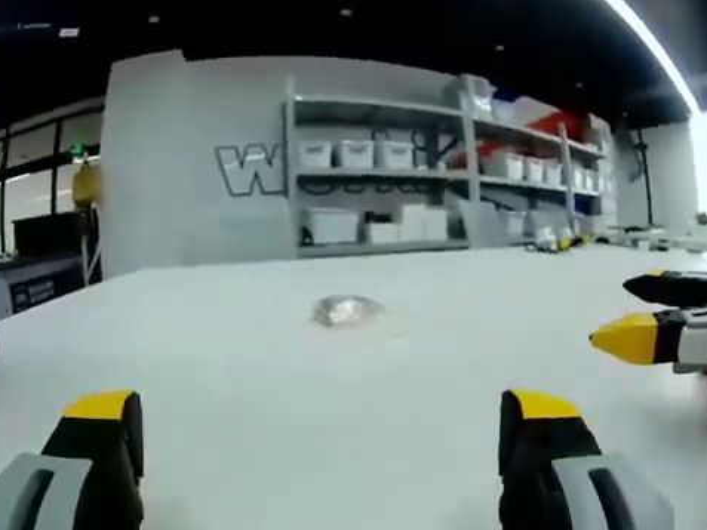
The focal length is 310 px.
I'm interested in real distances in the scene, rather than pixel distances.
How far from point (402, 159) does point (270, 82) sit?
142.7cm

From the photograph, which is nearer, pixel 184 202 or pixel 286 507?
pixel 286 507

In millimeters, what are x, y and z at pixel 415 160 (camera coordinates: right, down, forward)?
(659, -1070, 3105)

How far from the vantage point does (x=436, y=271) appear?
2.316 feet

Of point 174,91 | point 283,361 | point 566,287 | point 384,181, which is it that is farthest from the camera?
point 384,181

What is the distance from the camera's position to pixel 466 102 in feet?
8.081

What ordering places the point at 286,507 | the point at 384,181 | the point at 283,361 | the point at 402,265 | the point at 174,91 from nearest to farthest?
the point at 286,507 → the point at 283,361 → the point at 402,265 → the point at 174,91 → the point at 384,181

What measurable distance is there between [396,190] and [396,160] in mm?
609

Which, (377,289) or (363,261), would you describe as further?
(363,261)

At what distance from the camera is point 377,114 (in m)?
2.499

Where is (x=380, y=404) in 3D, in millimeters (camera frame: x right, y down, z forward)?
(19, 92, 193)

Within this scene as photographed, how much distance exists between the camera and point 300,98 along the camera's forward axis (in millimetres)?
2013

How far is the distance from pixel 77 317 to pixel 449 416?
1.678ft

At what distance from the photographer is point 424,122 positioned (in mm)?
2746

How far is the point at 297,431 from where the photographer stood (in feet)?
0.538

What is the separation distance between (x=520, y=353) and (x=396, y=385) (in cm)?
12.4

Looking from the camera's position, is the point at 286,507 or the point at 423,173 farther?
the point at 423,173

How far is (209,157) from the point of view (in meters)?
2.389

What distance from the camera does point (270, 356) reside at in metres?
0.275

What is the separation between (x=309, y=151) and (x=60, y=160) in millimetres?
2961

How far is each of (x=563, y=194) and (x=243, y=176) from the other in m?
3.853

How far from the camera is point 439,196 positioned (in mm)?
3165

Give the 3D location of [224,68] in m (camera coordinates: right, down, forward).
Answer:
(-1.146, -1.821, 2.327)
